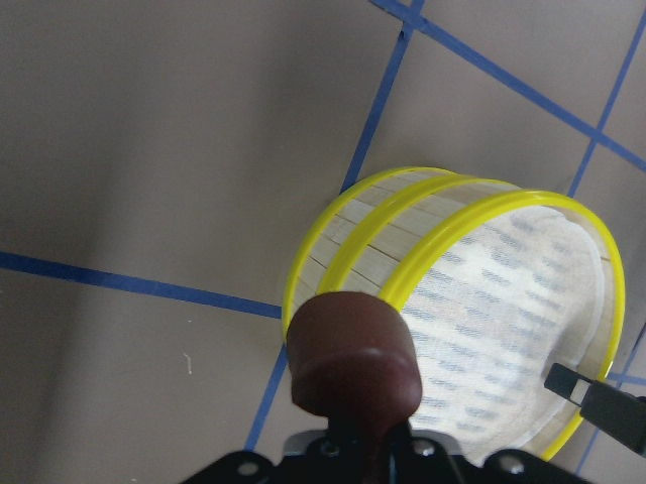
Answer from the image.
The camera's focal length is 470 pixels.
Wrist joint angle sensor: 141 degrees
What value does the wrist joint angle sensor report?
The wrist joint angle sensor reports 141 degrees.

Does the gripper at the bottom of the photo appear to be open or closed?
It appears closed.

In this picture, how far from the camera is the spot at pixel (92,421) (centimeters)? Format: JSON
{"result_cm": 32.1}

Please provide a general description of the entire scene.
A round, yellow-rimmed container resembling a steamer, with a pale interior, rests on a grey tiled surface with blue lines between the tiles. A rounded, dark reddish-brown object appears in front of it, directly above black mechanical parts at the bottom of the photo. Another black item with a light band is visible at the right edge.

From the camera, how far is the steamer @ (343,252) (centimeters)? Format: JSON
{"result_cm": 30.0}

